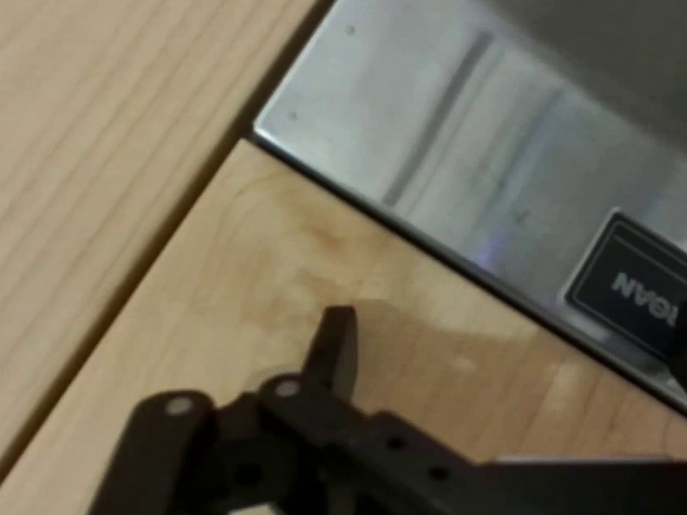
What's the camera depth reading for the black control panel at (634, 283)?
6.4 inches.
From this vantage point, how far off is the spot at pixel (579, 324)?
6.4 inches.
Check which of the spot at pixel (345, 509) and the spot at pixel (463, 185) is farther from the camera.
The spot at pixel (463, 185).
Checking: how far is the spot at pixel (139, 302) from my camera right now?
6.5 inches.
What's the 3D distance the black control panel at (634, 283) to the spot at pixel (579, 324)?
0.8 inches.
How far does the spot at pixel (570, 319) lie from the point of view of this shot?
6.4 inches.
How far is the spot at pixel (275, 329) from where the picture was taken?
6.4 inches.
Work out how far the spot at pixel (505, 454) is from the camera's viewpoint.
6.2 inches.
